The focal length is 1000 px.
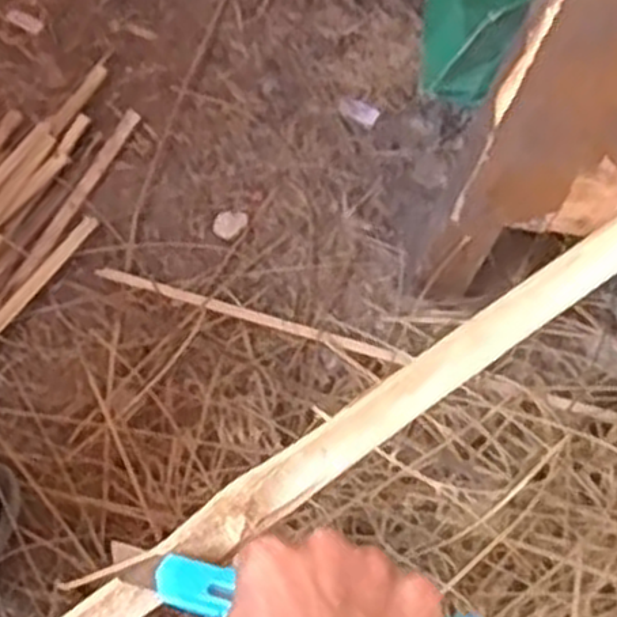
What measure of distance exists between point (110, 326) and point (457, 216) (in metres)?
0.35

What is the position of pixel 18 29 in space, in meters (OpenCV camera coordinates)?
(-0.340, -0.322, 1.189)

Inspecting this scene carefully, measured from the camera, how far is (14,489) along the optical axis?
85.2 centimetres

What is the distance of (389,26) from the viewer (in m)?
1.21

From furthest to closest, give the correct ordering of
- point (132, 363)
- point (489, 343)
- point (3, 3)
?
1. point (3, 3)
2. point (132, 363)
3. point (489, 343)

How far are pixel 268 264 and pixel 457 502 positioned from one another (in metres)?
0.34

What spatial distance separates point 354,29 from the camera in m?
1.22

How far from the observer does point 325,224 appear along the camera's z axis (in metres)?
1.07

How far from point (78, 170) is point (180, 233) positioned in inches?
5.25

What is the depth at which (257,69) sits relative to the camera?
1.19m

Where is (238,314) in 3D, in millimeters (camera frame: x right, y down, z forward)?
(-70, 8, 988)

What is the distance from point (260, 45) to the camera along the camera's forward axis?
1.20 meters

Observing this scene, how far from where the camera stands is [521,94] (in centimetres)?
79.3

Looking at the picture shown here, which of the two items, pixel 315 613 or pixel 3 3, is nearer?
pixel 315 613

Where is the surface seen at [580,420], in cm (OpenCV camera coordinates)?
(23.8, 10.1, 89.9)

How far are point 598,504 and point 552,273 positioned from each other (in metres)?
0.38

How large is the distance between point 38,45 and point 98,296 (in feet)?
1.16

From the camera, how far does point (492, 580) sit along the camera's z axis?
2.495 feet

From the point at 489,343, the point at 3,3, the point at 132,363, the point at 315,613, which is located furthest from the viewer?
the point at 3,3

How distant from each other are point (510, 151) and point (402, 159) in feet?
0.98

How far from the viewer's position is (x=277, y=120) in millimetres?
1145

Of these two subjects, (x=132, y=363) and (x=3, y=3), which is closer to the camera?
(x=132, y=363)
